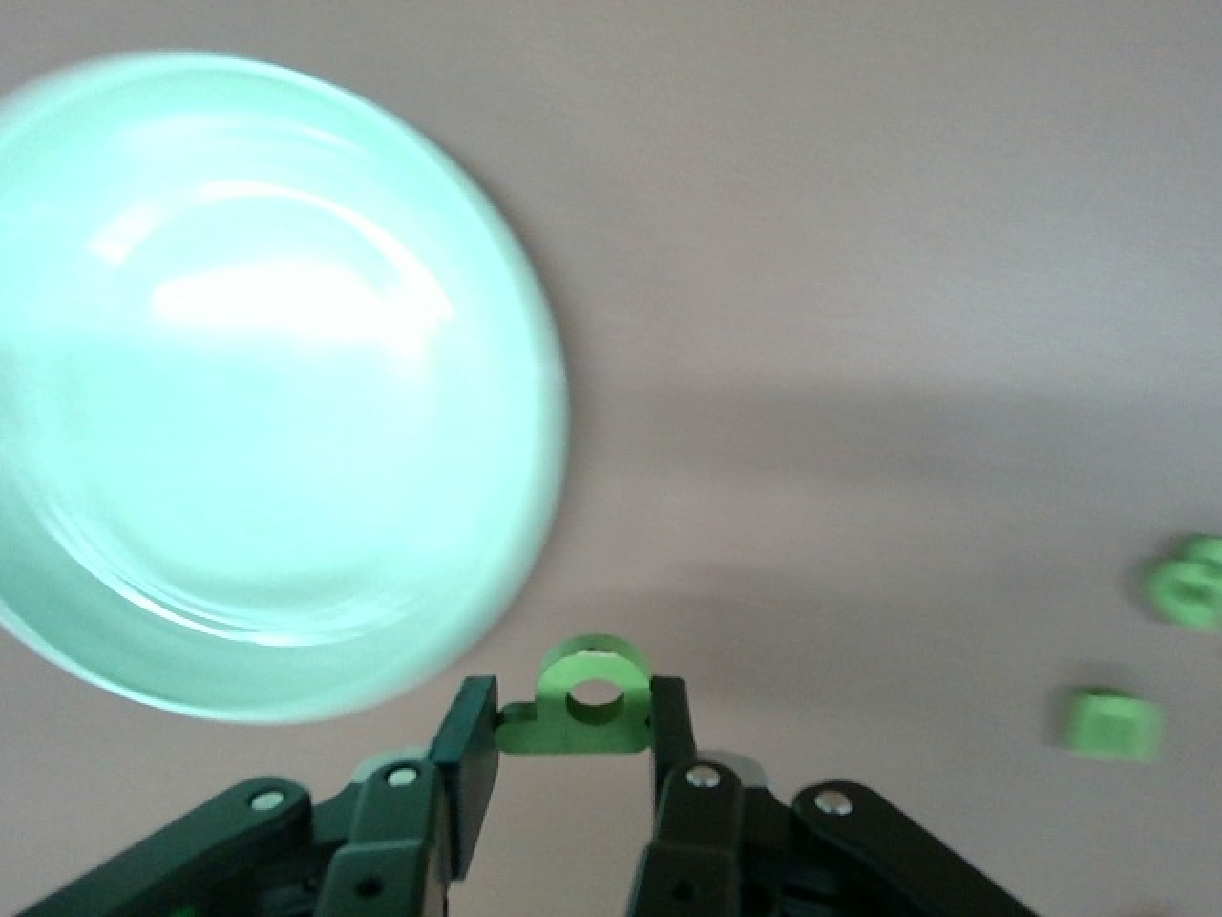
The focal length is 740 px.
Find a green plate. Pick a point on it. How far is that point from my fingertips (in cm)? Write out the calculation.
Where the fingertips would meet: at (570, 746), depth: about 16.4 cm
Green plate: at (281, 373), depth: about 24.2 cm
Forward = object depth - fingertip depth = 24.2 - 16.4 = 7.8 cm
Right of the fingertips: about -10.0 cm
Down from the fingertips: about -9.3 cm
Total distance = sqrt(forward^2 + right^2 + down^2) = sqrt(7.8^2 + (-10.0)^2 + (-9.3)^2) = 15.7 cm
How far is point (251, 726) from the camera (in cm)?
26.6
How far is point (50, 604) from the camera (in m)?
0.239
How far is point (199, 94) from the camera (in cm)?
21.5
